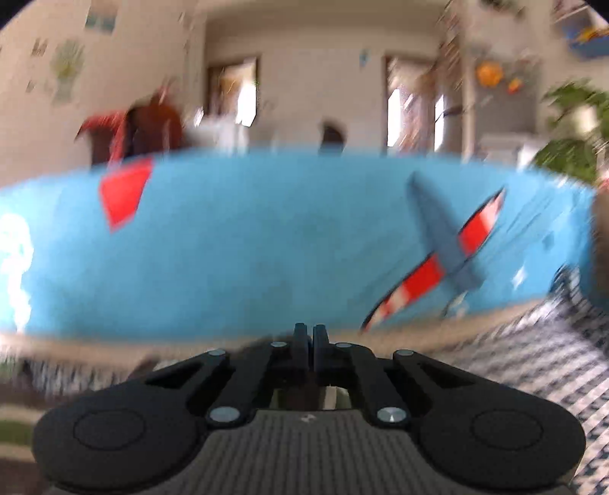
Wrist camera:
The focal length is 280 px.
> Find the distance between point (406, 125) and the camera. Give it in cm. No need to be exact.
That's 343 cm.
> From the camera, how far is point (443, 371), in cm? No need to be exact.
It's about 7 cm away.
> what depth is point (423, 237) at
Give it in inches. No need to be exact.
About 10 in from the camera.
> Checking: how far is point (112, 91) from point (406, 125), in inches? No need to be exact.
~139 in
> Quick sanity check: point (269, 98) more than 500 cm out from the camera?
no
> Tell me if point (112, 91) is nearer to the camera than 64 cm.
no
